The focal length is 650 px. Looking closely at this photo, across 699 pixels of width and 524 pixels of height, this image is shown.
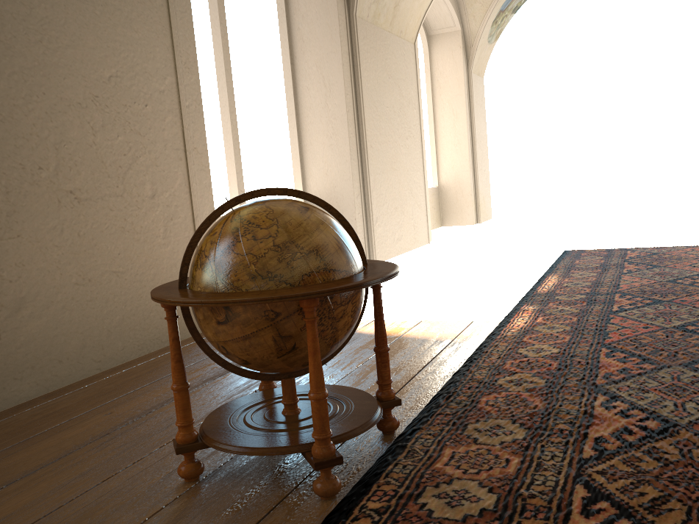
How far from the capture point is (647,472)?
2.91m

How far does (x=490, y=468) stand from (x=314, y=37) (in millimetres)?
9002

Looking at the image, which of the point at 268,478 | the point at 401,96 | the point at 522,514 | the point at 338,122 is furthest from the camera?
the point at 401,96

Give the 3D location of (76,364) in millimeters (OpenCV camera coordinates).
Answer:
(-2265, 847, 5427)

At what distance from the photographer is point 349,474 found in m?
3.23

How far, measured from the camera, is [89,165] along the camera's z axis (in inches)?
221

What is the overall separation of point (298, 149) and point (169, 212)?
4.80 metres

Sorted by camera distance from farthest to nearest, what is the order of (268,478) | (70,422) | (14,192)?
(14,192) → (70,422) → (268,478)

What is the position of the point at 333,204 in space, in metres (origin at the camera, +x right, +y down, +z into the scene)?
(-0.27, -0.97, 10.99)

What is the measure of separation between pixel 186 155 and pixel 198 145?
15.2 inches

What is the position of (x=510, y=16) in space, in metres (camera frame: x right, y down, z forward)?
(4.58, -6.98, 18.52)

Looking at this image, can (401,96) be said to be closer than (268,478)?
No

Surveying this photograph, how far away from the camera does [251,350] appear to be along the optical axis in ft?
10.1

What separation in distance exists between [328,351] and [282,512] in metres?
0.78

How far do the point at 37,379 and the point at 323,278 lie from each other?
10.4 feet

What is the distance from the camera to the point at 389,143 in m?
12.1

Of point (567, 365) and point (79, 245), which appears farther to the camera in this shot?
point (79, 245)

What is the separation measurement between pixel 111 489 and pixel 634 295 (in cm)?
548

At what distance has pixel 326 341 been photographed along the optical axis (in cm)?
316

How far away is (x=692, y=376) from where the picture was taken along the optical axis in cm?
410

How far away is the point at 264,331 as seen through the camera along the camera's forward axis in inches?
119

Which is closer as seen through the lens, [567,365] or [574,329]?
[567,365]

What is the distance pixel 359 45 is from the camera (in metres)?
11.0
